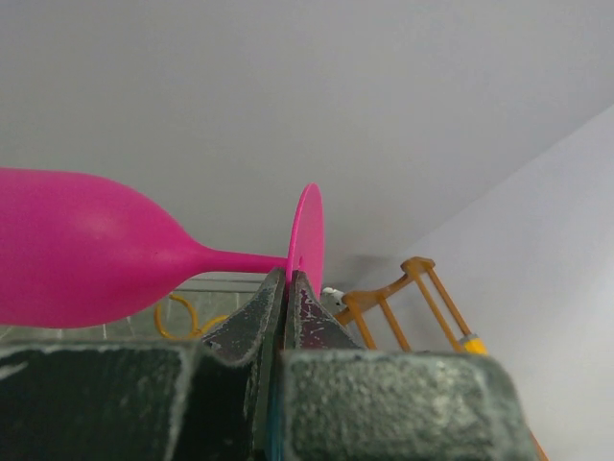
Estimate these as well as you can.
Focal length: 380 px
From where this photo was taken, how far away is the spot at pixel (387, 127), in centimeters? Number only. 56
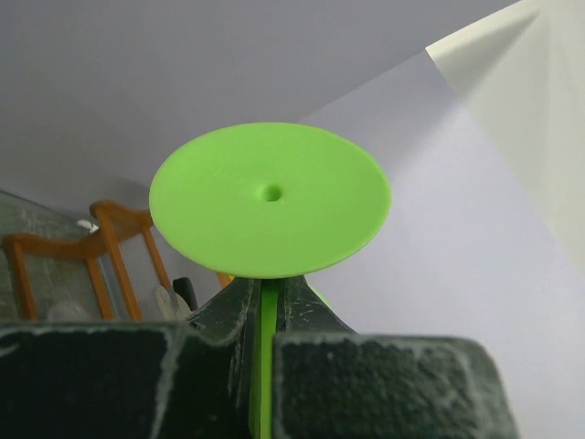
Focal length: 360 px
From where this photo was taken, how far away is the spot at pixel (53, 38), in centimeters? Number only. 46
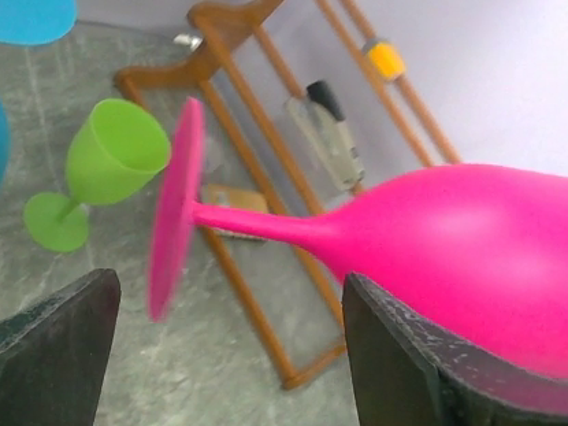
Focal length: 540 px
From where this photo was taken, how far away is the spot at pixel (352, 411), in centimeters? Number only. 76
